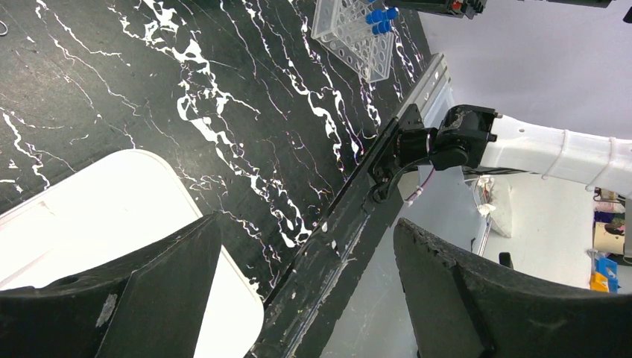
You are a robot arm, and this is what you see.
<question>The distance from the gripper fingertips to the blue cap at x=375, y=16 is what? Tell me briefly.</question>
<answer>Looks like 31 centimeters.</answer>
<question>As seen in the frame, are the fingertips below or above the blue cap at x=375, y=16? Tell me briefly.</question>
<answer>In the frame, the fingertips are below the blue cap at x=375, y=16.</answer>
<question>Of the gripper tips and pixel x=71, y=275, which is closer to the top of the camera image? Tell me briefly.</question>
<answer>The gripper tips are nearer the top of the camera image than pixel x=71, y=275.</answer>
